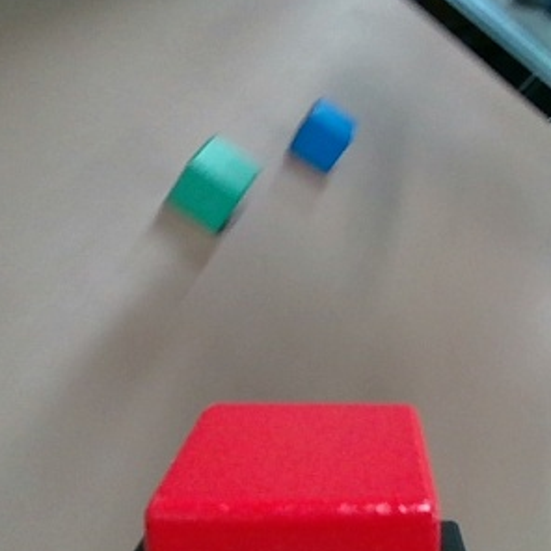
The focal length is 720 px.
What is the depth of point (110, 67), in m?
0.674
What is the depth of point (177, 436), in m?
0.448
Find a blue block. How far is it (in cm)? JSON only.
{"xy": [328, 129], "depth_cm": 74.5}
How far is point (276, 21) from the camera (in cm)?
100.0
